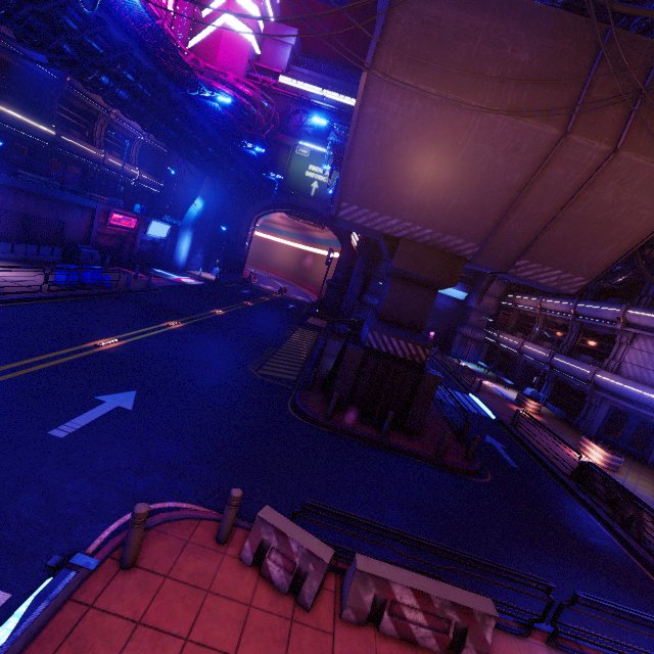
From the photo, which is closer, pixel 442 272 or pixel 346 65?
pixel 442 272

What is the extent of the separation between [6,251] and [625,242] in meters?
29.6

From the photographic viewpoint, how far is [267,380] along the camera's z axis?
1470 centimetres

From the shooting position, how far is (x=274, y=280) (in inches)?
2530

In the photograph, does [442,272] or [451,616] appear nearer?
[451,616]

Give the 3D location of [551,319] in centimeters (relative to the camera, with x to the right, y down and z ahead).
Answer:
(2137, -73, 3116)

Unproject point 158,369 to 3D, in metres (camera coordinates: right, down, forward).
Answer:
(-6.37, 1.61, 12.39)

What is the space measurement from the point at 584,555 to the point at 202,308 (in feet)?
76.7

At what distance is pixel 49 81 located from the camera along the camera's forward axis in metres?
24.2

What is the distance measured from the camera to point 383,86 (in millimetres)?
9234

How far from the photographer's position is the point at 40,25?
1316 cm

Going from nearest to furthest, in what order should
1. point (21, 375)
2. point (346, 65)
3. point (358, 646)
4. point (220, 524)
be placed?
point (358, 646), point (220, 524), point (21, 375), point (346, 65)

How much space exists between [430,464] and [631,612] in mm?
6319

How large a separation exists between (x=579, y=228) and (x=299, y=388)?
11.9 m

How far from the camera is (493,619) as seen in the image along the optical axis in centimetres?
541

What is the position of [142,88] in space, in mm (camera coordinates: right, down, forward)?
(-9712, -12564, 17219)

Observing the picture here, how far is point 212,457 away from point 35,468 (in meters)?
3.53

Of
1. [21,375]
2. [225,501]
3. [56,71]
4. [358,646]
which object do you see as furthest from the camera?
[56,71]

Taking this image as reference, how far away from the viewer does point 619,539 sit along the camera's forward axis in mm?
11125

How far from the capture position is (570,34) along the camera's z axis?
8602 mm

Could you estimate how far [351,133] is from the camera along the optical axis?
10375 mm

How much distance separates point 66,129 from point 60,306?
21023 mm

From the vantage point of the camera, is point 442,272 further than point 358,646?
Yes
